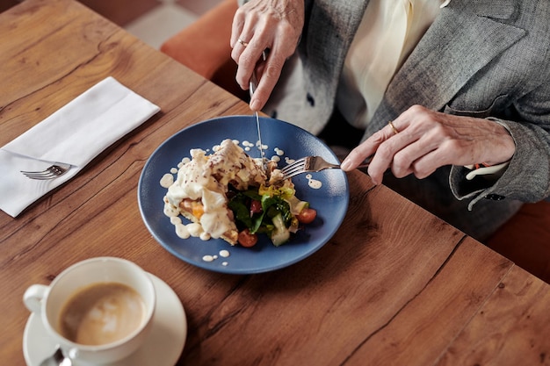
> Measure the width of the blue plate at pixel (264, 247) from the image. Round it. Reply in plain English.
That'd be about 10 inches.
